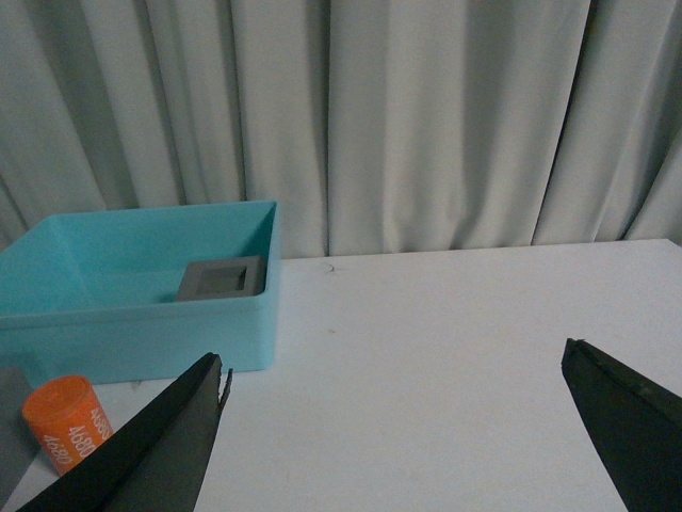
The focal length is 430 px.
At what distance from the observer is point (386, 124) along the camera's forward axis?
20.99 inches

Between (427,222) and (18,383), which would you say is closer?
(18,383)

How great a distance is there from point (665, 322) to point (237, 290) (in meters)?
0.522

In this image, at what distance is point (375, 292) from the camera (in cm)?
59.0

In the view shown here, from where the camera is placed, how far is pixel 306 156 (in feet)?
1.894

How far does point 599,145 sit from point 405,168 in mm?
273

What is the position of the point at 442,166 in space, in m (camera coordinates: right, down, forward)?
(0.142, -0.132, 0.596)

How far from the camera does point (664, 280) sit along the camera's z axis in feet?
1.969

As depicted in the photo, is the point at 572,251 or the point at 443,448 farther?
the point at 572,251

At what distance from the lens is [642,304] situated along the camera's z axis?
1.819 ft

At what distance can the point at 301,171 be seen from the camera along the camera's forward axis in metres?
0.589

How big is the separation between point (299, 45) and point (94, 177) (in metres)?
0.343

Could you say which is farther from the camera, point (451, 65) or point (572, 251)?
point (572, 251)

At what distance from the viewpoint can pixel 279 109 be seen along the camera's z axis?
535 mm

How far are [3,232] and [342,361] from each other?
1.792ft

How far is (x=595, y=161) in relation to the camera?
60.4 centimetres

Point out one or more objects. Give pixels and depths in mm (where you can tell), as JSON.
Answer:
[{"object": "cylinder", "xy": [67, 421], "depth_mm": 325}, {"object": "box", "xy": [137, 320]}, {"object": "cube", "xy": [222, 280], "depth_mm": 480}]

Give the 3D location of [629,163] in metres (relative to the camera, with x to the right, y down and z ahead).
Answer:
(0.430, -0.146, 0.628)
